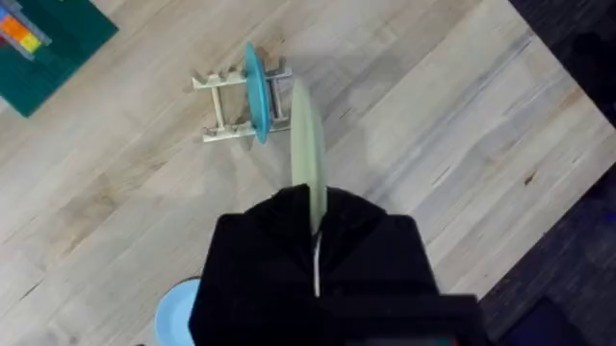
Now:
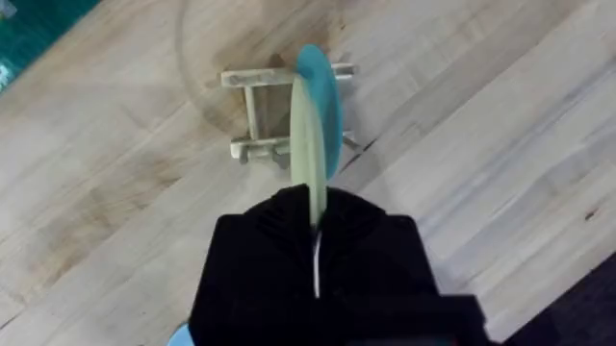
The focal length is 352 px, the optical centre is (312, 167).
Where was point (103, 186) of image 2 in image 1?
[108, 172]
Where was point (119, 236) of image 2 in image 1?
[120, 212]
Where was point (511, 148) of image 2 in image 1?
[439, 124]
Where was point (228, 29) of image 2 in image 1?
[198, 49]
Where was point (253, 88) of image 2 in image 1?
[217, 88]
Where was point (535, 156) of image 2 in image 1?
[462, 129]
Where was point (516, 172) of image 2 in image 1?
[448, 144]
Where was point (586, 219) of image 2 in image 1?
[526, 183]
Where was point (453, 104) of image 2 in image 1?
[381, 91]
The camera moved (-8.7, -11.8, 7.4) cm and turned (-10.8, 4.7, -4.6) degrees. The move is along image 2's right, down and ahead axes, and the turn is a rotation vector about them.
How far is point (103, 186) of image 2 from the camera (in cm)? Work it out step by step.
Same point in image 1: (108, 172)
Lens distortion: small
Without the rotation = (108, 172) rotated by (10.8, -4.7, 4.6) degrees = (66, 84)
Shift in y = 84 - 186 = -102 px
Pixels from centre = 84 - 167 = -83 px
Depth = (focal length * move down - pixels from centre * move ahead) / shift = (352 * (-11.8) - (-83) * 7.4) / (-102) = (-4153.6 - (-614.2)) / (-102) = -3539.4 / (-102) = 34.7 cm
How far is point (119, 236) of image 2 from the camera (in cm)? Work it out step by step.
Same point in image 1: (120, 212)
Lens distortion: small
Without the rotation = (120, 212) rotated by (10.8, -4.7, 4.6) degrees = (81, 129)
Shift in y = 129 - 236 = -107 px
Pixels from centre = 129 - 167 = -38 px
Depth = (focal length * move down - pixels from centre * move ahead) / shift = (352 * (-11.8) - (-38) * 7.4) / (-107) = (-4153.6 - (-281.2)) / (-107) = -3872.4 / (-107) = 36.2 cm
